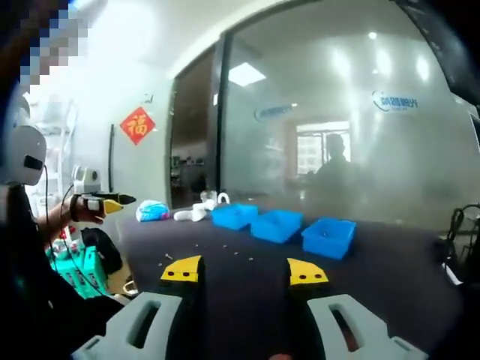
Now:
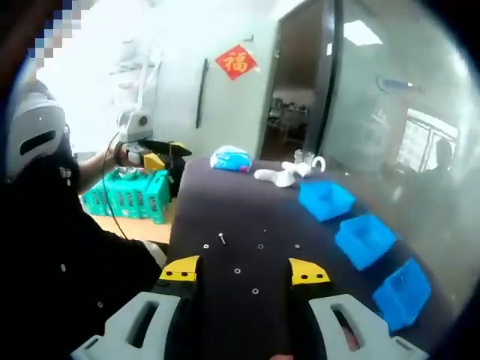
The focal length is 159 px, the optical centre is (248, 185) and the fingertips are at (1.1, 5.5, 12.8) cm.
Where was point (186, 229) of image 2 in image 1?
[142, 264]
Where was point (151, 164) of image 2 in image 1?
[110, 208]
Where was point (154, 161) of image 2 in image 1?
[113, 204]
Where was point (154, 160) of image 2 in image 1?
[113, 203]
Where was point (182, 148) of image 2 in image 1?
[128, 196]
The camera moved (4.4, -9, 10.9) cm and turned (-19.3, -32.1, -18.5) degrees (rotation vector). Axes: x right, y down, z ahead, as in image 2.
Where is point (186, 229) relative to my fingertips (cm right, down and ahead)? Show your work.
Same point in image 1: (142, 264)
Lens distortion: too large to triangulate
Depth by eye ~ 29.4 cm
Right of the camera ~ -12.5 cm
Down from the camera ~ 8.8 cm
From the fingertips = (right, down, depth) - fingertips = (-12.5, 8.8, 29.4) - (1.1, 5.5, 12.8) = (-13.6, 3.3, 16.6) cm
If I closed now, would that point be between the fingertips? no
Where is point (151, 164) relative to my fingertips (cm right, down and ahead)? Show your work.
Same point in image 1: (110, 208)
Lens distortion: too large to triangulate
Depth by eye ~ 23.8 cm
Right of the camera ~ -17.0 cm
Down from the camera ~ -3.6 cm
From the fingertips = (right, down, depth) - fingertips = (-17.0, -3.6, 23.8) - (1.1, 5.5, 12.8) = (-18.1, -9.1, 11.0) cm
If I closed now, would that point be between the fingertips? no
